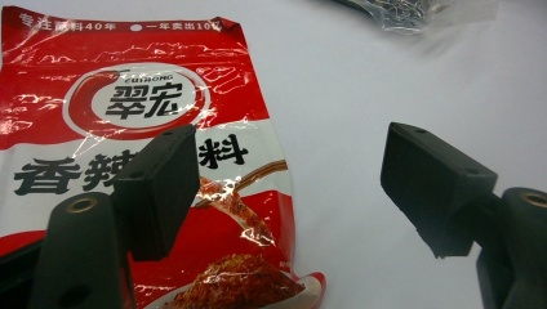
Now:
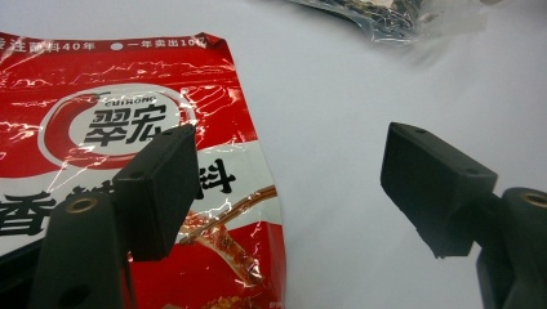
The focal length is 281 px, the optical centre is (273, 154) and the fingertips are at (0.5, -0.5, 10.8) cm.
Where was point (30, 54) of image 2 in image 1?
[55, 32]
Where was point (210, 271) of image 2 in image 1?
[224, 229]
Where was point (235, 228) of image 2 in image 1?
[248, 195]
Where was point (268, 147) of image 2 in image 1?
[280, 125]
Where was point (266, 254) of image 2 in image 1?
[277, 220]
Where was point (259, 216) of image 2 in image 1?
[271, 186]
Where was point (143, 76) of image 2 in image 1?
[161, 56]
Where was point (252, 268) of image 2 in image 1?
[263, 231]
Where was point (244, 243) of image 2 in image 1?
[256, 209]
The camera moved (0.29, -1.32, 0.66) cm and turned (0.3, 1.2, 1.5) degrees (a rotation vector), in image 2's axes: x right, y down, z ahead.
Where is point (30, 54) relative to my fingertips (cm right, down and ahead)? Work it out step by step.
Match in image 1: (55, 32)
Lens distortion: small
Corrected for the turn = (55, 32) rotated by (-0.3, -1.2, -1.5) degrees = (43, 38)
Parallax in y = 38 − 54 = -16 px
Pixels from centre = 38 − 154 = -116 px
Depth = (focal length × move down − pixels from centre × move ahead) / parallax = (281 × (-1.32) − (-116) × 0.66) / (-16) = (-370.92 − (-76.56)) / (-16) = -294.36 / (-16) = 18.4 cm
Right of the camera ≈ -16.1 cm
Down from the camera ≈ -6.6 cm
Offset = (right, down, depth) − fingertips = (-16.1, -6.6, 18.4) − (0.5, -0.5, 10.8) = (-16.6, -6.1, 7.6) cm
Between the fingers? no
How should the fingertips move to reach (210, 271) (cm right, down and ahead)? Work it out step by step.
Match in image 1: (224, 229)
Lens distortion: small
Corrected for the turn = (224, 229) rotated by (-0.3, -1.2, -1.5) degrees = (220, 232)
Parallax in y = 232 − 271 = -39 px
Pixels from centre = 232 − 154 = 78 px
Depth = (focal length × move down − pixels from centre × move ahead) / parallax = (281 × (-1.32) − 78 × 0.66) / (-39) = (-370.92 − 51.48) / (-39) = -422.4 / (-39) = 10.8 cm
Right of the camera = (x − centre x) × depth / focal length = (210 − 273) × 10.8 / 281 = -2.4 cm
Down from the camera = (y − centre y) × depth / focal length = (271 − 154) × 10.8 / 281 = 4.5 cm
Offset = (right, down, depth) − fingertips = (-2.4, 4.5, 10.8) − (0.5, -0.5, 10.8) = (-2.9, 5.0, 0.0) cm
Between the fingers? no
